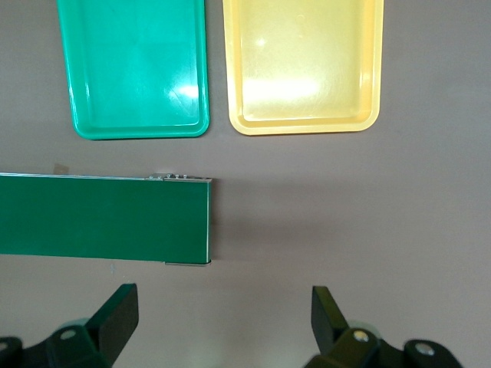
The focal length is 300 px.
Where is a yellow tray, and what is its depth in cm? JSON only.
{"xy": [304, 57], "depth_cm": 53.0}
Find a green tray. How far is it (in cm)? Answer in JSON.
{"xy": [135, 54], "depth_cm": 53.9}
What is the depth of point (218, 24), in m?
0.524
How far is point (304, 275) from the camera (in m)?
0.605
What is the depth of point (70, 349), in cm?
9.8
